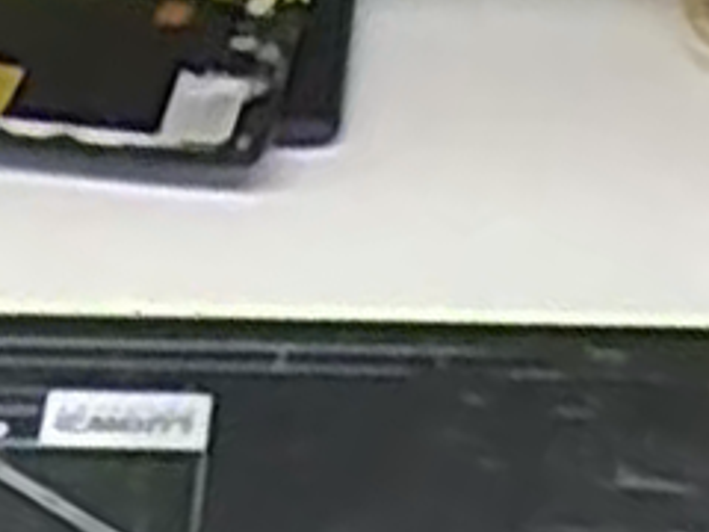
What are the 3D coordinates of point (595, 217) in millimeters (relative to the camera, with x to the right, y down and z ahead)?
(72, -15, 691)

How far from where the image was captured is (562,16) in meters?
0.673

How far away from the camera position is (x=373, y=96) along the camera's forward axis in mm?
660

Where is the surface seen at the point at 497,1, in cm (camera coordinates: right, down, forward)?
(4.1, -7.7, 66.6)

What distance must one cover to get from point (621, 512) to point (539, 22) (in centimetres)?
20.7

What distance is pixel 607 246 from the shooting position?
0.694m

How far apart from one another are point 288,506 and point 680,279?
0.747 feet

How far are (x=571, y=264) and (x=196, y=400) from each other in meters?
0.196

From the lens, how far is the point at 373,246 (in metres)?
0.673

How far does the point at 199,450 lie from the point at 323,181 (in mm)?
159

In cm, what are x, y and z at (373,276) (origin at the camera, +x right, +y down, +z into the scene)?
(0.6, 0.3, 67.6)

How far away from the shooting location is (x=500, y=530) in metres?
0.505

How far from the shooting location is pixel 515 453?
0.521 m

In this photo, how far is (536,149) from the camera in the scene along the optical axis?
2.242ft

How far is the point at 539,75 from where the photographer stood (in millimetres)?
678

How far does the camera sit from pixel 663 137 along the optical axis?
690 millimetres
